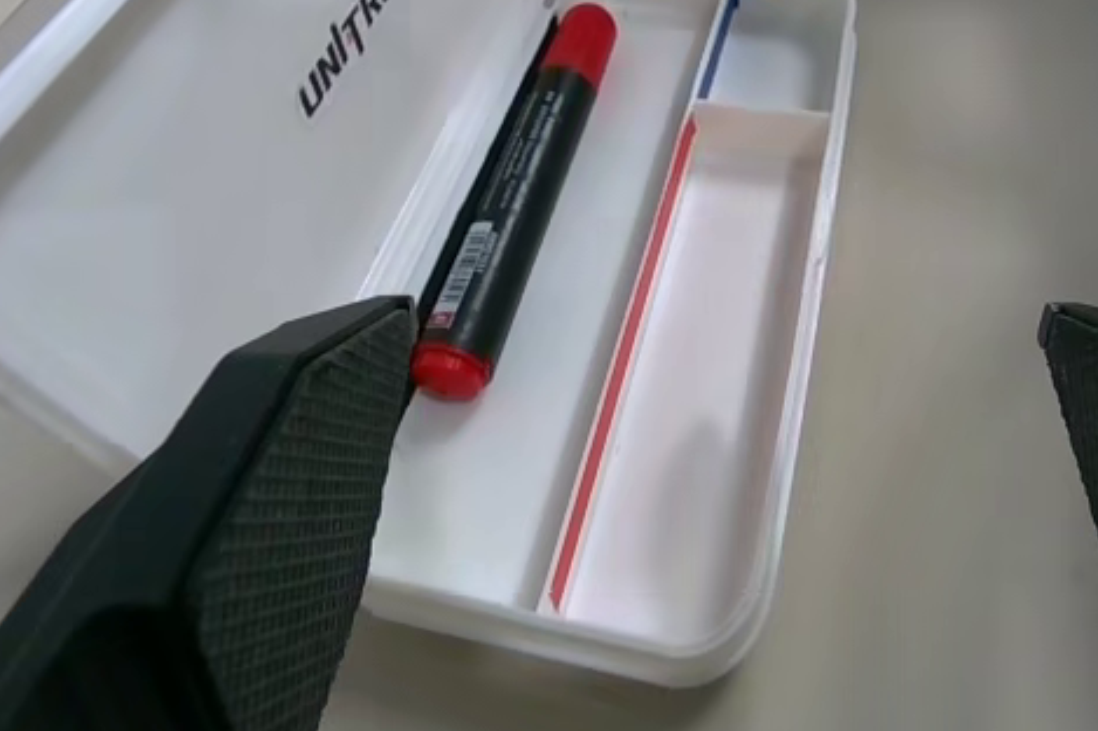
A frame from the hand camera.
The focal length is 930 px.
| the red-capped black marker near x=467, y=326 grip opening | 17 millimetres. |
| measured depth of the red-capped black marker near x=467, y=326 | 193 millimetres. |
